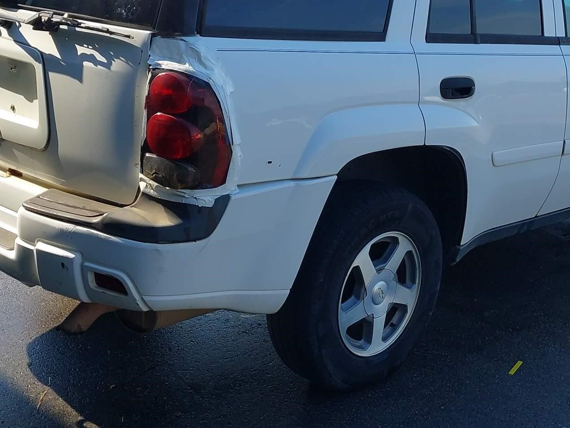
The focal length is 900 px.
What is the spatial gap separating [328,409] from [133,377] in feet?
2.67

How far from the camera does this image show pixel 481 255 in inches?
214

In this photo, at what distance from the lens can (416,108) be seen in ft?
11.2

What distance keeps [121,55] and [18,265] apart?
80 centimetres

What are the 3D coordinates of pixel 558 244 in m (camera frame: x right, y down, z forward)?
(1.73, 0.19, 5.64)

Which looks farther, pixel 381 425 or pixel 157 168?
pixel 381 425

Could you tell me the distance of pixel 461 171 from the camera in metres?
3.74

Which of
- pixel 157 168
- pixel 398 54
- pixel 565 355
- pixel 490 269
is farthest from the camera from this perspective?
pixel 490 269

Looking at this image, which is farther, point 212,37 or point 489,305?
point 489,305

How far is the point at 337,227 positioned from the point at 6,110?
1.28 m

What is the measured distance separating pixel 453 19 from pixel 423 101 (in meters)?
0.45

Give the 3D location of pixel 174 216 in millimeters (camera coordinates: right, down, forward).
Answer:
(-342, 6, 2808)

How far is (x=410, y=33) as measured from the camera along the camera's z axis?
3452mm

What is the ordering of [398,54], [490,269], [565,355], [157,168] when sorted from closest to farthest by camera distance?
[157,168] < [398,54] < [565,355] < [490,269]

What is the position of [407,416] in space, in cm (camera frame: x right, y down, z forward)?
(47, 78, 349)

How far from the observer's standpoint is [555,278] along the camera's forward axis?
5035 millimetres

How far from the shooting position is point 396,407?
3565mm

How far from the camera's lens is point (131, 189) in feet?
9.51

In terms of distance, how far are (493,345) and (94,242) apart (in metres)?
2.11

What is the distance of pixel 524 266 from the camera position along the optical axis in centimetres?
522

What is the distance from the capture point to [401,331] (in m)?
3.73

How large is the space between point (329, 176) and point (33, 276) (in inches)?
41.5

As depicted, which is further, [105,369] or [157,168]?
[105,369]
